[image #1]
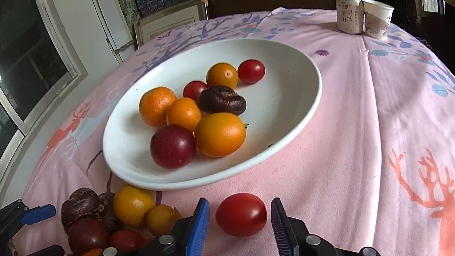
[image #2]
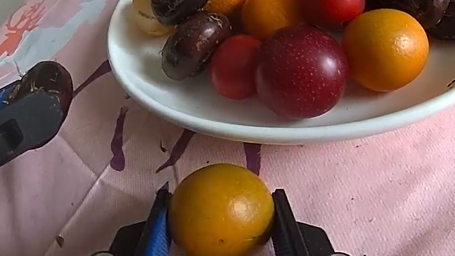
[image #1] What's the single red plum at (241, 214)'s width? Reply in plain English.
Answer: My estimate is 1.3 in.
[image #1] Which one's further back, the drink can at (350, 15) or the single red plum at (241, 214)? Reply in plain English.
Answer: The more distant is the drink can.
